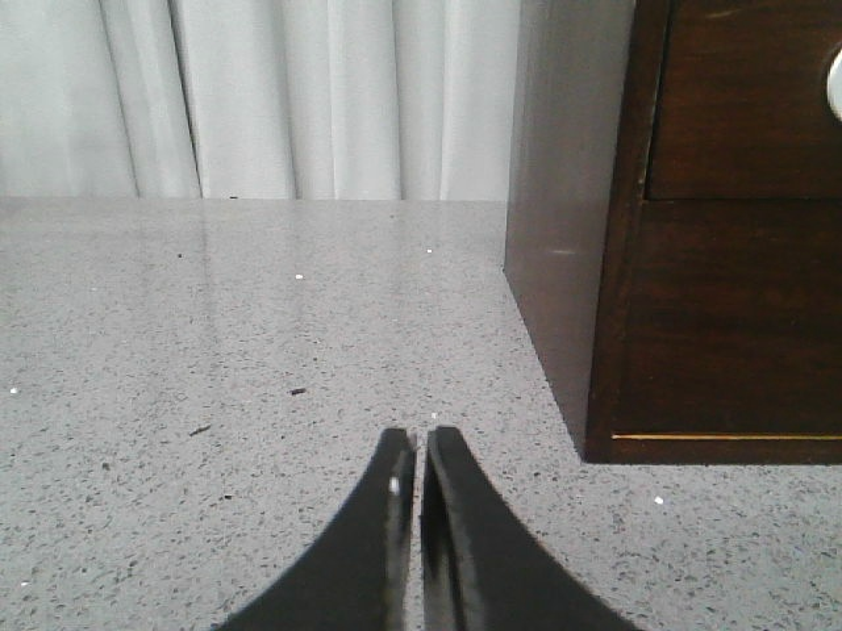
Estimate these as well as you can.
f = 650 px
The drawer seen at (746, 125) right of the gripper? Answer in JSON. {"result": true}
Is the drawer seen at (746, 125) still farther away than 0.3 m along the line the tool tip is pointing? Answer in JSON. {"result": false}
